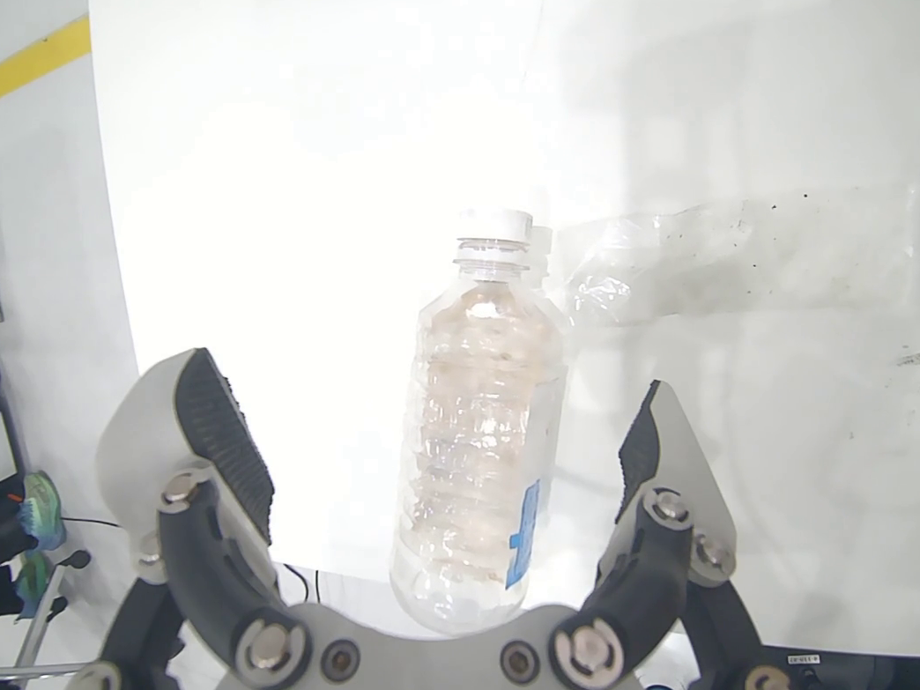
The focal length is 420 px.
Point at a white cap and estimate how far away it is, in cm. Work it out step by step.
Pixel: (478, 223)
Endpoints: (460, 221), (531, 229)
Size in pixels = sqrt((531 - 460)^2 + (229 - 221)^2) = 71 px
True size ≈ 3.2 cm
Distance = focal length * true size / size in pixels = 420 * 3.2 / 71 = 18.9 cm
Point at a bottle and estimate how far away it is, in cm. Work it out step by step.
Pixel: (485, 390)
Endpoints: (407, 411), (553, 432)
Size in pixels = sqrt((553 - 407)^2 + (432 - 411)^2) = 148 px
True size ≈ 7.4 cm
Distance = focal length * true size / size in pixels = 420 * 7.4 / 148 = 21.0 cm
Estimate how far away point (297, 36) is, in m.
0.209
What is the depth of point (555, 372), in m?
0.197
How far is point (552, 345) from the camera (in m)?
0.195
